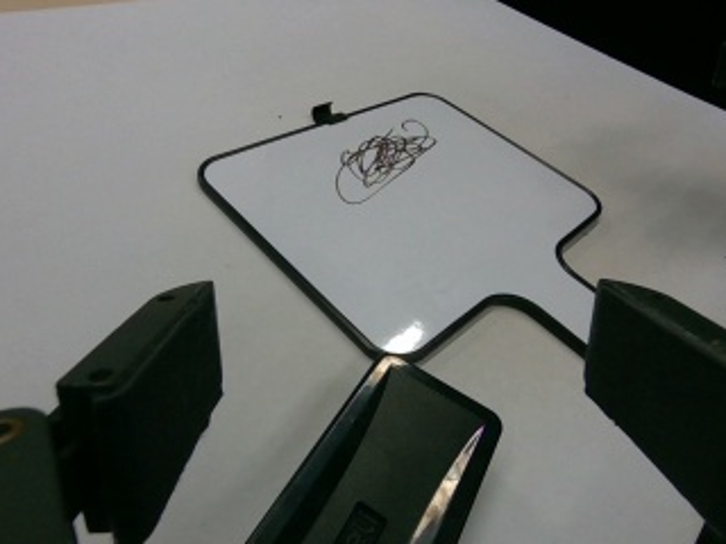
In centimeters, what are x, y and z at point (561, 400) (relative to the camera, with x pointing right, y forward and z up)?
(8.5, 21.0, -5.5)

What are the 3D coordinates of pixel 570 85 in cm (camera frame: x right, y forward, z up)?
(20.1, 47.3, 18.1)

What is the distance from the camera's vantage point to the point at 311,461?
0.489ft

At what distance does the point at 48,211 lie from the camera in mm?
228

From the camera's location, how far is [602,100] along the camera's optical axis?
1.515ft

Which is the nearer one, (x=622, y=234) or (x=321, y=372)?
(x=321, y=372)

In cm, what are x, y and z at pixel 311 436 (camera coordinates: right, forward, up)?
(-1.8, 17.8, -5.9)

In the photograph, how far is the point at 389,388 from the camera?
168 millimetres

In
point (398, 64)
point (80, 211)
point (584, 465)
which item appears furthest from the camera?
point (398, 64)

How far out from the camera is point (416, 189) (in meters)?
0.291

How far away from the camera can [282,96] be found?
1.127 ft

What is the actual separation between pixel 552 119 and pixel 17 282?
15.23 inches

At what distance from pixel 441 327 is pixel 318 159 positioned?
0.132 metres

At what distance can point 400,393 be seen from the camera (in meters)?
0.168

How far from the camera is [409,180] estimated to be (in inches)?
11.63

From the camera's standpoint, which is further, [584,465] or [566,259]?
[566,259]

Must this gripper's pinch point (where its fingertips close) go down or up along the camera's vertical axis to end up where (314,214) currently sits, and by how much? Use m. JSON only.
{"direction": "up", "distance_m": 0.038}

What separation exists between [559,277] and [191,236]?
0.188 meters

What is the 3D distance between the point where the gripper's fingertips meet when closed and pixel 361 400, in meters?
0.063

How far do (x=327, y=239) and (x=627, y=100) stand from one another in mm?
389

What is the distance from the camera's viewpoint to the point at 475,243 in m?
0.266

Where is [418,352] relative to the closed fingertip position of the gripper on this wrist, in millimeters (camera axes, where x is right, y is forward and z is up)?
(13, 96, -27)

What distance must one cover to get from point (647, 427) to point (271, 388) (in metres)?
0.136

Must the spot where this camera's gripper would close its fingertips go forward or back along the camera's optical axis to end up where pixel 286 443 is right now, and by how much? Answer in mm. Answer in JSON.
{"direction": "forward", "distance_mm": 61}

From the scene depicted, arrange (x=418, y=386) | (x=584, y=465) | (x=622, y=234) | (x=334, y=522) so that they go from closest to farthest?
(x=334, y=522) → (x=418, y=386) → (x=584, y=465) → (x=622, y=234)

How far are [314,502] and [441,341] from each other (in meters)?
0.098

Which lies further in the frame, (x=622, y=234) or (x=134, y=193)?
(x=622, y=234)
